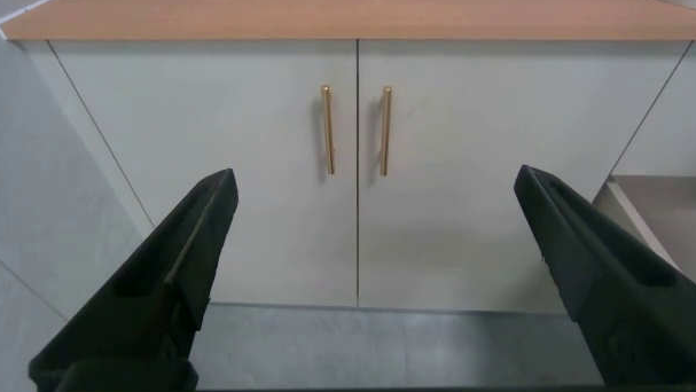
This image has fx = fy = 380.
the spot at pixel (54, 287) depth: 20.6 inches
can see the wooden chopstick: No
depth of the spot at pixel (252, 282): 32.0 inches
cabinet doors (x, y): (350, 130)
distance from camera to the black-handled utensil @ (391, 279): Not in the image
